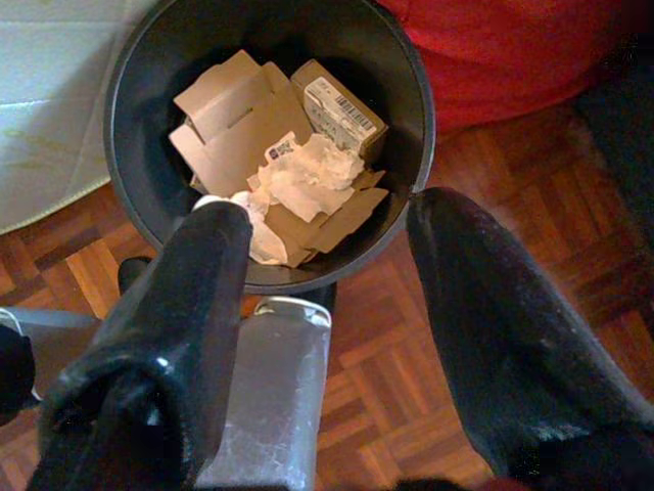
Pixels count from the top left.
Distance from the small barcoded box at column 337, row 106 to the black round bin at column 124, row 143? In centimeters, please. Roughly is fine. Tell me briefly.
Around 23 cm.

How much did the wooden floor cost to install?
The photo can't tell that.

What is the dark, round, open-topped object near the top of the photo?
It is a black bin.

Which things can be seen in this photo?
There is a round black bin holding cardboard and crumpled paper, a pair of dark gripper fingers, some red fabric, a pale quilted-looking surface and a wooden parquet floor.

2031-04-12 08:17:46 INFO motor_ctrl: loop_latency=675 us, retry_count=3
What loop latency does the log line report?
The log line reports a loop latency of 675 us.

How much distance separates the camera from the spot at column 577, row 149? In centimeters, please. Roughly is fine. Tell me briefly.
The spot at column 577, row 149 sits about 62 cm away.

